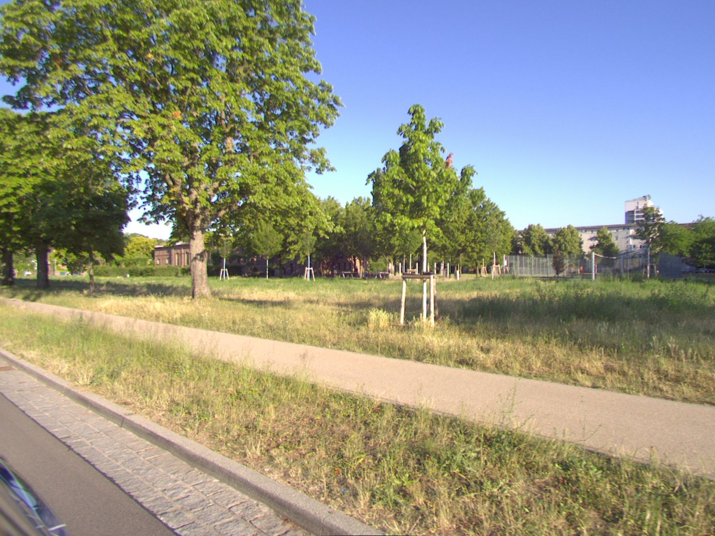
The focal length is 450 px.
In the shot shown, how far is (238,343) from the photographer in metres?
9.64

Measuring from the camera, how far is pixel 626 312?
9.00 metres

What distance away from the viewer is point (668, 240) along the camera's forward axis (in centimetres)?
2669

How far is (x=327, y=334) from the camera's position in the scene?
9557 millimetres

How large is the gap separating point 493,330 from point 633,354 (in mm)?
3130

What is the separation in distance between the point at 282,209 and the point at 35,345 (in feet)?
20.8

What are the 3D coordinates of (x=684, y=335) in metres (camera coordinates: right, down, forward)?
(5.72, 1.14, 7.58)

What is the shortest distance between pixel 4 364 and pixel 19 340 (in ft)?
9.45

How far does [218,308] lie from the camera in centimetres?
1426

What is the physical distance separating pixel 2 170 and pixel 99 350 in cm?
2482

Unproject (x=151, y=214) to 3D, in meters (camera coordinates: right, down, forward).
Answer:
(-8.61, -2.19, 19.00)

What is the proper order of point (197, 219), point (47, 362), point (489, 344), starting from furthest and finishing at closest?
1. point (197, 219)
2. point (47, 362)
3. point (489, 344)

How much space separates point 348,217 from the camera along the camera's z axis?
181ft

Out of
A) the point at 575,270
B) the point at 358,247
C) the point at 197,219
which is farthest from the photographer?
the point at 575,270

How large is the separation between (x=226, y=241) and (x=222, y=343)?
789 centimetres

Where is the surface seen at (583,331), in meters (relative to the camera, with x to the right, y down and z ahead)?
(4.56, 1.24, 8.82)

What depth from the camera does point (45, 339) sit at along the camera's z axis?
34.9ft

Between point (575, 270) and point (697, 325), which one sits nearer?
point (697, 325)

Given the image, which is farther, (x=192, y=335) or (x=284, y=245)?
(x=284, y=245)

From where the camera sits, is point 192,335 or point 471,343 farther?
point 192,335

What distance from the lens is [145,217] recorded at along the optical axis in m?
18.8

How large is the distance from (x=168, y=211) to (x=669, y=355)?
51.8ft

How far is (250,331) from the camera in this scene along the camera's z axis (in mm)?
10557
